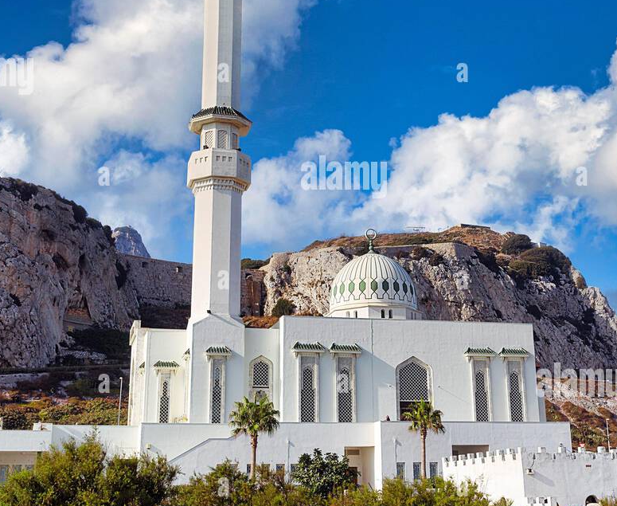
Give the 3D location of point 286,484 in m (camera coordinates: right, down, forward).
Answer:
(-0.83, 8.72, 34.99)

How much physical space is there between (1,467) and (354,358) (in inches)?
709

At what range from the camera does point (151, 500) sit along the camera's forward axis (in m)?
26.3

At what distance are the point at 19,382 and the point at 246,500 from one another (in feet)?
176

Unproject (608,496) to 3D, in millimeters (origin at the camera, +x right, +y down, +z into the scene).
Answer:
(11549, 9367, 35130)

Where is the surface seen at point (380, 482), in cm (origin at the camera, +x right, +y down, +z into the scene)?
(332, 1044, 4201)

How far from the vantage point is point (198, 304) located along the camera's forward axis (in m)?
47.9

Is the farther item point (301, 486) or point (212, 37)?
point (212, 37)

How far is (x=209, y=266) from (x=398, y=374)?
11.5 metres

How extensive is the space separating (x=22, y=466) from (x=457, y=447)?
68.5ft

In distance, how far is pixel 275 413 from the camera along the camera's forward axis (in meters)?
40.8

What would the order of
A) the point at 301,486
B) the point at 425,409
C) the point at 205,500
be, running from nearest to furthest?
the point at 205,500 < the point at 301,486 < the point at 425,409

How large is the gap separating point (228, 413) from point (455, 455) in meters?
11.6

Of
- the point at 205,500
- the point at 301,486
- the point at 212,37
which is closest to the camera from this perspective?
the point at 205,500

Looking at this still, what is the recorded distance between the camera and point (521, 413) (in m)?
49.9

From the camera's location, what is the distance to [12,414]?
65.6 meters

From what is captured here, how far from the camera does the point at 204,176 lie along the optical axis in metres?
48.7

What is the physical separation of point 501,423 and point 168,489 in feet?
72.9

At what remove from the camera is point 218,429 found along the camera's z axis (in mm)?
43903

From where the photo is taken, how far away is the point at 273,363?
156ft

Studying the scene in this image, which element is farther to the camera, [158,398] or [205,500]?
[158,398]

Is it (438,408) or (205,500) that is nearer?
(205,500)

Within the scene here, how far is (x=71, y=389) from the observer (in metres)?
78.6
